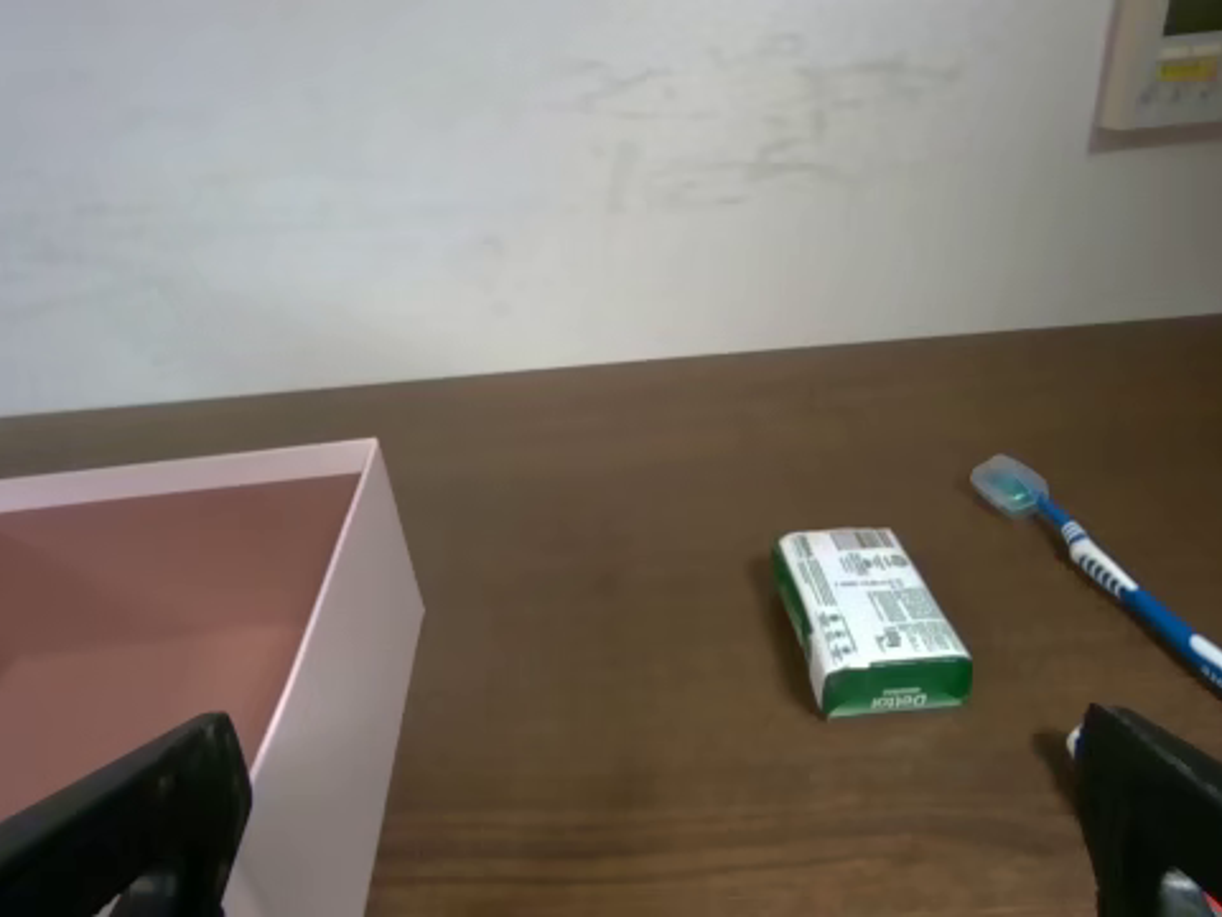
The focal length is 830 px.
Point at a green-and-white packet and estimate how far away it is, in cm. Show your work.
Position in the image: (869, 620)
Edges: (798, 644), (933, 599)
Apparent span = √((933 − 798)² + (644 − 599)²) = 142 px
Actual span ≈ 5.7 cm
Depth = focal length × actual span / apparent span = 830 × 5.7 / 142 = 33.3 cm
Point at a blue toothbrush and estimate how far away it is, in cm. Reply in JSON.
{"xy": [1144, 604], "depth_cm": 34.0}
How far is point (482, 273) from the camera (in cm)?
59.5
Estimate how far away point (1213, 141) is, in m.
0.573
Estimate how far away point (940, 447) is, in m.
0.485
